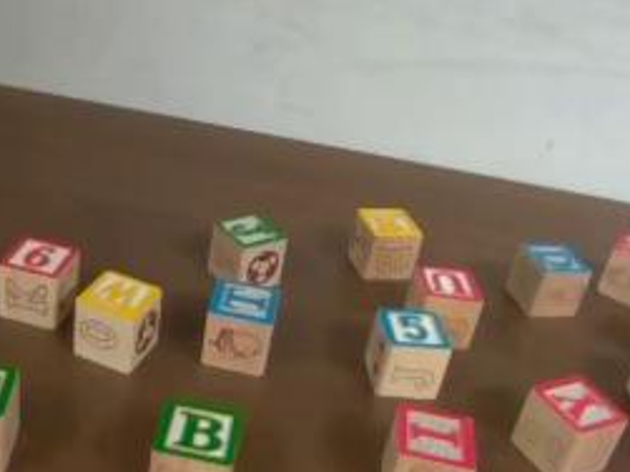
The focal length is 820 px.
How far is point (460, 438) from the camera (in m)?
0.320
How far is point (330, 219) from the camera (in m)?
0.527
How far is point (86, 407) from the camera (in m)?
0.350
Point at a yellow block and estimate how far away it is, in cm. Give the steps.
Location: (119, 295)
Edges: (91, 285), (152, 307)
Apparent size = sqrt((152 - 91)^2 + (307 - 285)^2) = 65 px
Physical size ≈ 3.1 cm
Distance from the camera = focal length * physical size / apparent size = 820 * 3.1 / 65 = 39.1 cm
